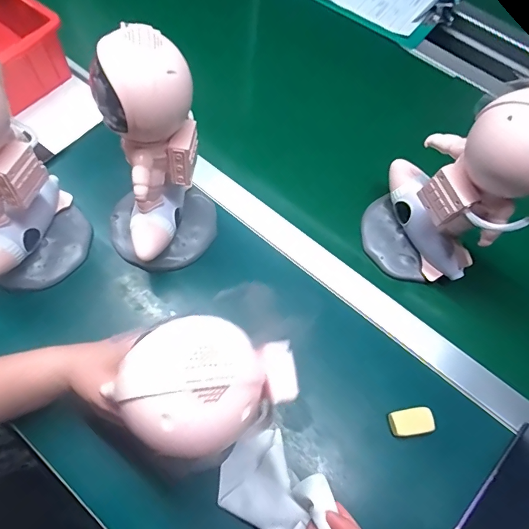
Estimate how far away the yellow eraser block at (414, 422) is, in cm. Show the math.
Edge pixels: (389, 426), (434, 419)
True size ≈ 4.9 cm
Size in pixels = √((434 − 389)² + (426 − 419)²) = 46 px
Focal length ≈ 390 px
Depth = focal length × true size / size in pixels = 390 × 4.9 / 46 = 41.5 cm
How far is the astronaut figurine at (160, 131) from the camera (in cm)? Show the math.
Edge pixels: (135, 23), (170, 270)
True size ≈ 25.2 cm
Size in pixels = √((170 − 135)² + (270 − 23)²) = 249 px
Depth = focal length × true size / size in pixels = 390 × 25.2 / 249 = 39.5 cm
